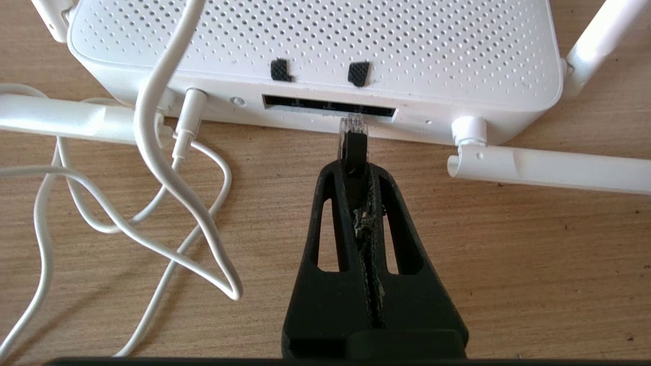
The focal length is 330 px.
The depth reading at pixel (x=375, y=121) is 15.0 cm.
